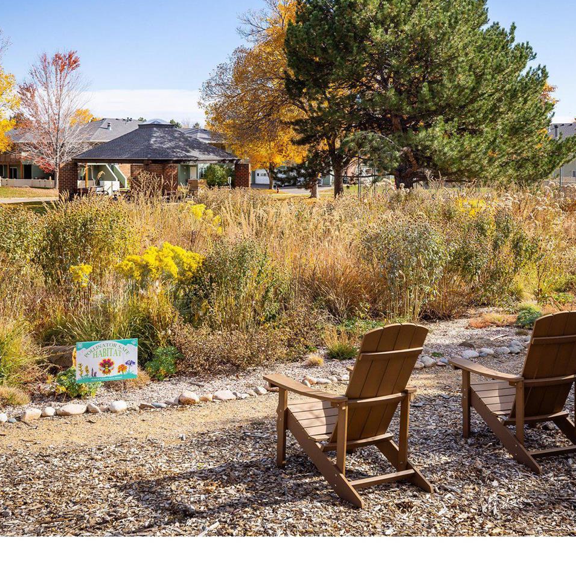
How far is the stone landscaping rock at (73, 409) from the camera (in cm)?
429.7
